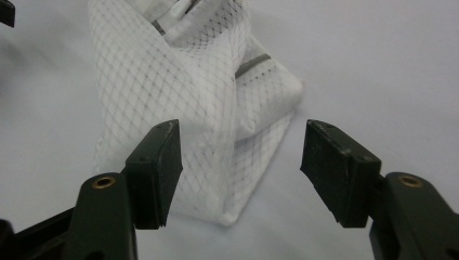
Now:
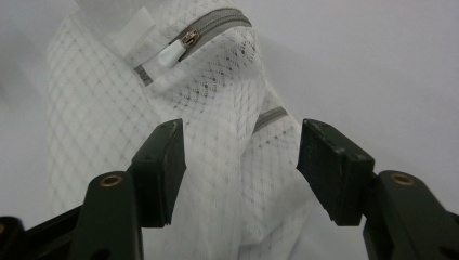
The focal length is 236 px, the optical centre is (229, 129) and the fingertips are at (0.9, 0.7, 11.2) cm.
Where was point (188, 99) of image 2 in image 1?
[193, 45]
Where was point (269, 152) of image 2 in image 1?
[258, 86]
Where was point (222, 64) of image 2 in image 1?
[219, 14]
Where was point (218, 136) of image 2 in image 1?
[217, 75]
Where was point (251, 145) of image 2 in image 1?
[244, 81]
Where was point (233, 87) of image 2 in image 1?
[227, 33]
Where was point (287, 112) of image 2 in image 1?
[270, 57]
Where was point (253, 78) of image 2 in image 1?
[242, 22]
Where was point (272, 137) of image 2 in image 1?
[259, 73]
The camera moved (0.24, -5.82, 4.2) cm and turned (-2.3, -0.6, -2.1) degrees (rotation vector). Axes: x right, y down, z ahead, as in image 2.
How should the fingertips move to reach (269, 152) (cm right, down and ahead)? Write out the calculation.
In image 1: (258, 86)
Lens distortion: small
Without the rotation = (258, 86) rotated by (2.3, 0.6, 2.1) degrees = (263, 77)
Shift in y = 77 - 152 = -75 px
Pixels from centre = 77 - 129 = -52 px
Depth = (focal length · move down - pixels from centre · move ahead) / shift = (236 · (-5.82) - (-52) · 4.2) / (-75) = (-1373.52 - (-218.4)) / (-75) = -1155.12 / (-75) = 15.4 cm
Right of the camera = (x - centre x) · depth / focal length = (269 - 229) · 15.4 / 236 = 2.6 cm
Down from the camera = (y - centre y) · depth / focal length = (152 - 129) · 15.4 / 236 = 1.5 cm
From the fingertips = (right, down, depth) - fingertips = (2.6, 1.5, 15.4) - (0.9, 0.7, 11.2) = (1.7, 0.8, 4.2) cm
Is that point where the fingertips would close? no
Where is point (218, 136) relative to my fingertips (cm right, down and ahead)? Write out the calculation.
In image 1: (217, 75)
Lens distortion: small
Without the rotation = (217, 75) rotated by (2.3, 0.6, 2.1) degrees = (222, 65)
Shift in y = 65 - 136 = -71 px
Pixels from centre = 65 - 129 = -64 px
Depth = (focal length · move down - pixels from centre · move ahead) / shift = (236 · (-5.82) - (-64) · 4.2) / (-71) = (-1373.52 - (-268.8)) / (-71) = -1104.72 / (-71) = 15.6 cm
Right of the camera = (x - centre x) · depth / focal length = (218 - 229) · 15.6 / 236 = -0.7 cm
Down from the camera = (y - centre y) · depth / focal length = (136 - 129) · 15.6 / 236 = 0.5 cm
From the fingertips = (right, down, depth) - fingertips = (-0.7, 0.5, 15.6) - (0.9, 0.7, 11.2) = (-1.6, -0.2, 4.4) cm
Is that point where the fingertips would close? no
